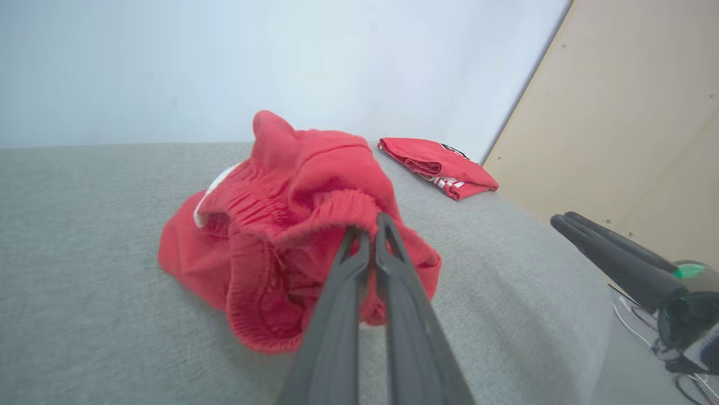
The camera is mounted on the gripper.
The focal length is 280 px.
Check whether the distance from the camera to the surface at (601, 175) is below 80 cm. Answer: no
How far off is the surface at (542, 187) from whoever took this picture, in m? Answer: 1.184 m.
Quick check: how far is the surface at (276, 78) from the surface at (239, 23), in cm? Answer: Around 11.1 cm.
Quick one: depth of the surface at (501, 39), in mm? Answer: It's about 897 mm away.
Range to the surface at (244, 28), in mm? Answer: About 461 mm from the camera.
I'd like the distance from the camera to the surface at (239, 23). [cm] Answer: Around 45.2 cm.
